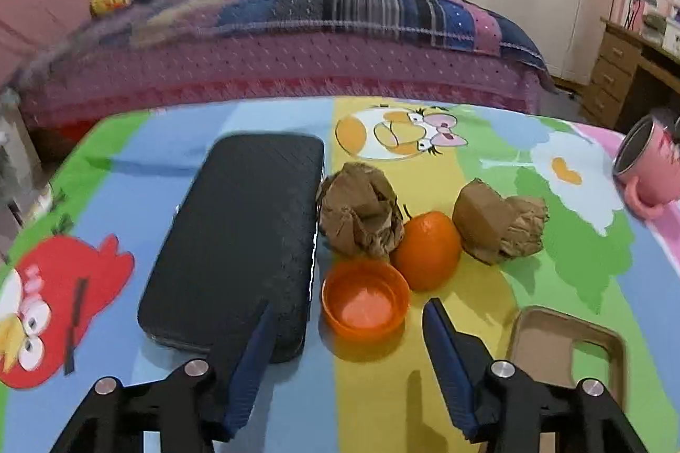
Any idea how wide the orange at 425,258 is? No need to be exact. 4 cm
Estimate the distance between the camera and the black case at 239,244. No need to be exact. 15 cm
